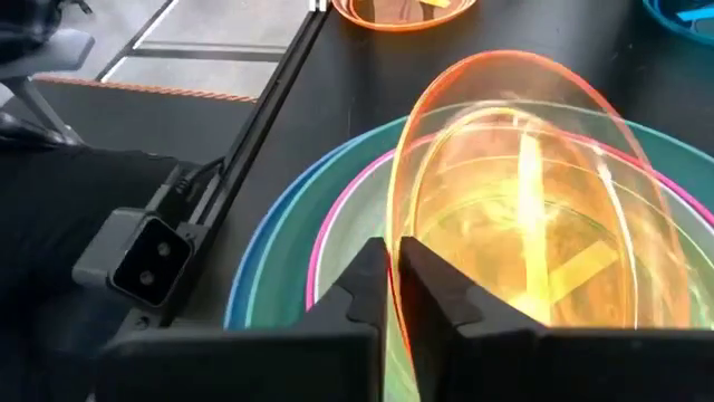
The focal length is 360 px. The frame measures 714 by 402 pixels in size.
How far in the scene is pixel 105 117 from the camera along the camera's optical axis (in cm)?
176.5

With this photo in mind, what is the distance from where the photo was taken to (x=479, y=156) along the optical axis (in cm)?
15.0

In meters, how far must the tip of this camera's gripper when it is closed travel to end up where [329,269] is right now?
0.079

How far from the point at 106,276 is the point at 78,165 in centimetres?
36.2

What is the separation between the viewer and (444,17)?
0.339 meters

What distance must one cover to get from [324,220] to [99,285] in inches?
4.48

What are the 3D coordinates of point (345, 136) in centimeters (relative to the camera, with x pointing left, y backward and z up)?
(0.8, -28.0, 5.0)

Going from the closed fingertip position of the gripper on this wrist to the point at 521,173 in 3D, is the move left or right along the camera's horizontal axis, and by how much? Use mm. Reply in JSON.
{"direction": "right", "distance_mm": 59}

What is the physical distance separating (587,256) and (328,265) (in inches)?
4.56

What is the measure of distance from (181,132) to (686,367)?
1.804 meters

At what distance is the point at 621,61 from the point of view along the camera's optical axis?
0.922 ft

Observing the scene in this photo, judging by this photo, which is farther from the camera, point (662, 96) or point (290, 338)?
point (662, 96)

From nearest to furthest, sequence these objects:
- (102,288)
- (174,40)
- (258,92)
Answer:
(102,288), (258,92), (174,40)

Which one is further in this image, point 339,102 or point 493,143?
point 339,102

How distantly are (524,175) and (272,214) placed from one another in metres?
0.140

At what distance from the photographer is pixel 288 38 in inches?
76.17

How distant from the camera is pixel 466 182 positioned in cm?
14.8

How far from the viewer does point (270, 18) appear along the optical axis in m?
2.089

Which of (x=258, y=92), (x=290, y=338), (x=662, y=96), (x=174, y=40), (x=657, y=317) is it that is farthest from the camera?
(x=174, y=40)

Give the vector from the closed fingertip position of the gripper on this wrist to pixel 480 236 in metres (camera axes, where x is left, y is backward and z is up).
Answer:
(-0.040, -0.038, 0.005)

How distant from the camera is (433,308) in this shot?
0.072m

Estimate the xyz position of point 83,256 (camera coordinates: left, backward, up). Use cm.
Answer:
(13.9, -18.3, -2.8)

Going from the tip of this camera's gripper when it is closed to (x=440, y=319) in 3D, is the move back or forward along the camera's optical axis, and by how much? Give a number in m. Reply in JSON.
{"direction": "back", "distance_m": 0.040}

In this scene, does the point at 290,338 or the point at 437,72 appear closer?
the point at 290,338

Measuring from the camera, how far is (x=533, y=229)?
5.94 inches

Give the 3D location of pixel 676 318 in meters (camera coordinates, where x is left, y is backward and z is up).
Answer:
(-0.123, -0.138, -0.045)

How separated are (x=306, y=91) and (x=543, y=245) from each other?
0.236 meters
